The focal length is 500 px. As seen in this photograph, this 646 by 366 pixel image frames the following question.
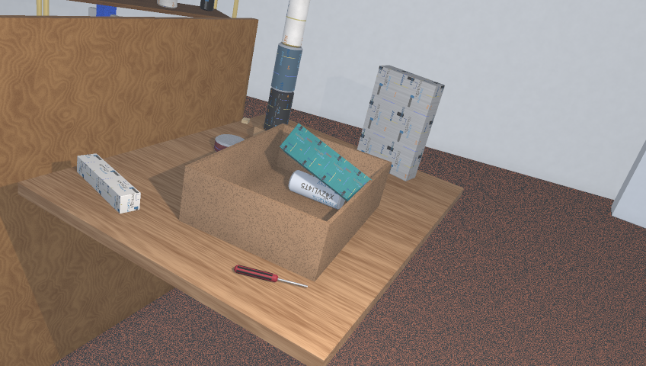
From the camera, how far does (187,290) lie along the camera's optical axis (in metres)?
0.832

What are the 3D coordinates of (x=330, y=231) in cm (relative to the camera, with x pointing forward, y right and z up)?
(87.2, 1.3, -8.5)

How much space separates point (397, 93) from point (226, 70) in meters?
0.583

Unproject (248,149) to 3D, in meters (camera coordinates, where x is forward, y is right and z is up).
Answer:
(1.136, -0.169, 0.076)

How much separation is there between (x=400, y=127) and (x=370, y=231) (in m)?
0.409

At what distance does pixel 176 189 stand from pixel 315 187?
0.310 meters

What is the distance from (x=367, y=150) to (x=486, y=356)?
3.210ft

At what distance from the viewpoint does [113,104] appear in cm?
126.9

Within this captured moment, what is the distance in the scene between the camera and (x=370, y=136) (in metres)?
1.474

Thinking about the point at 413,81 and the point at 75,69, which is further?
the point at 413,81

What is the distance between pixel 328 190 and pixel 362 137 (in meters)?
0.390

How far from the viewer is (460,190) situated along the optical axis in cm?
146.5

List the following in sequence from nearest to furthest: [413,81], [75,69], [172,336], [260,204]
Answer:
1. [260,204]
2. [75,69]
3. [413,81]
4. [172,336]

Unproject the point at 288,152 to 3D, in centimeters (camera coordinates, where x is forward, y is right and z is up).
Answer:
(109.0, -7.6, 6.6)

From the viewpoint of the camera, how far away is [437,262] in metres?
2.436

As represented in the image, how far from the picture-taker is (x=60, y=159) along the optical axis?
1192 millimetres

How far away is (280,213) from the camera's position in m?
0.881

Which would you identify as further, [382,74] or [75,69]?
[382,74]

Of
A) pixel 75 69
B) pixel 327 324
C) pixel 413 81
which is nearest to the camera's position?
pixel 327 324

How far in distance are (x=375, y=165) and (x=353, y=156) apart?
0.059 meters

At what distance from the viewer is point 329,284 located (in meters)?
0.900

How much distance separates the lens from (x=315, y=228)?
86.2 cm

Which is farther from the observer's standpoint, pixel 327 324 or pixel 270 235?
pixel 270 235
